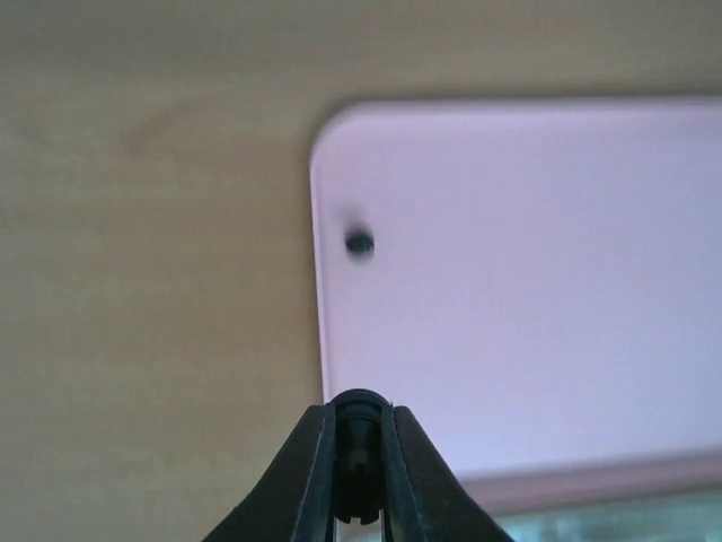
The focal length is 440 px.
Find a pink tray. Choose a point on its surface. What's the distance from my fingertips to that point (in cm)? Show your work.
Where the fingertips would meet: pixel (360, 432), depth ~ 9.5 cm
Pink tray: pixel (542, 340), depth ~ 25.6 cm
Forward = object depth - fingertip depth = 25.6 - 9.5 = 16.1 cm
Right of the fingertips ~ 10.7 cm
Down from the fingertips ~ 0.5 cm
Distance = sqrt(forward**2 + right**2 + down**2) = sqrt(16.1**2 + 10.7**2 + 0.5**2) = 19.3 cm
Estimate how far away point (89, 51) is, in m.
0.225
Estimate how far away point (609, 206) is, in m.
0.258
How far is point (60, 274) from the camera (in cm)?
22.7
